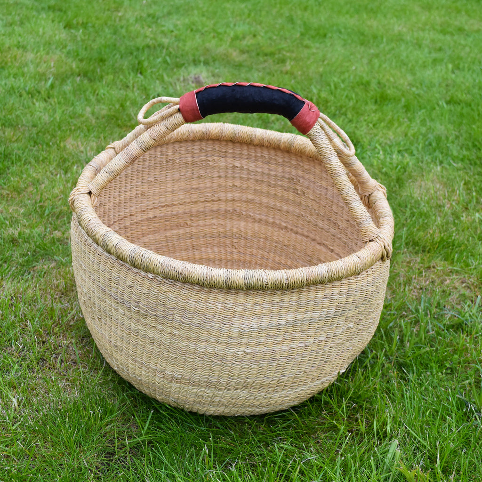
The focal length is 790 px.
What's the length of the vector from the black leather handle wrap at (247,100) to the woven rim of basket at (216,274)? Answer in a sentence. The straight-line distance between the black leather handle wrap at (247,100) and the woven rim of basket at (216,274) is 22.0cm.
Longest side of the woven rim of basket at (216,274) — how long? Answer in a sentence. In the real world, the longest dimension of the woven rim of basket at (216,274) is about 37.8cm.
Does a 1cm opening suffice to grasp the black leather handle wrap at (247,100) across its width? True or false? false
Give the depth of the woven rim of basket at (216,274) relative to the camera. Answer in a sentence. The range from the camera to the woven rim of basket at (216,274) is 87.4cm.
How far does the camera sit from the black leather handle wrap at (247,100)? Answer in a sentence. The depth of the black leather handle wrap at (247,100) is 94.7cm.
